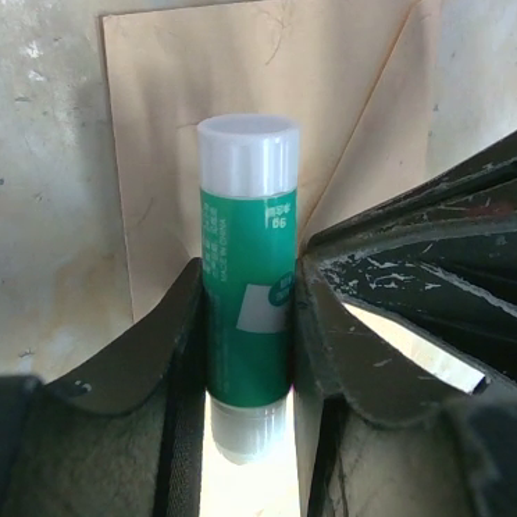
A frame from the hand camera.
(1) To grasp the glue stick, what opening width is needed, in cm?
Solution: ~1.7 centimetres
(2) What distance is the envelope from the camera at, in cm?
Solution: ~16.0 centimetres
